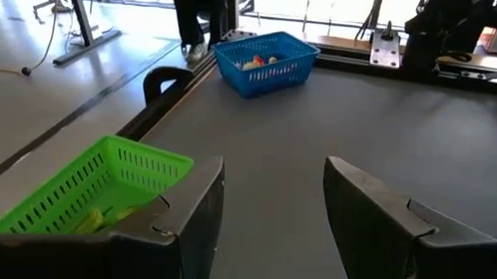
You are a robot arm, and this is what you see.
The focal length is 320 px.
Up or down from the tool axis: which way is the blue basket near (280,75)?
down

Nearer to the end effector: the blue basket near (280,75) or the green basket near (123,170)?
the green basket

